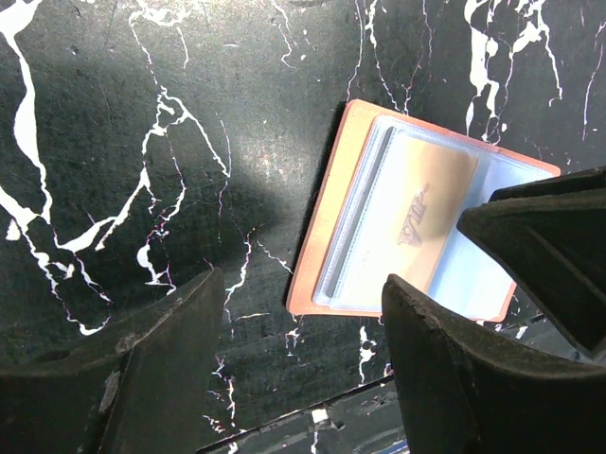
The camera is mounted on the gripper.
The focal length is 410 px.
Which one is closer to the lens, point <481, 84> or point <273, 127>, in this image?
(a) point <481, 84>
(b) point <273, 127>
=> b
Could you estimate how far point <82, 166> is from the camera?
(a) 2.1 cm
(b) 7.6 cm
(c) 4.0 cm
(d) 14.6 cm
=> d
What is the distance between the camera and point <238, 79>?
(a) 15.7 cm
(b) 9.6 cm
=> a
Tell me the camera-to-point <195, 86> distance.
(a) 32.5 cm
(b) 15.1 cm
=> b
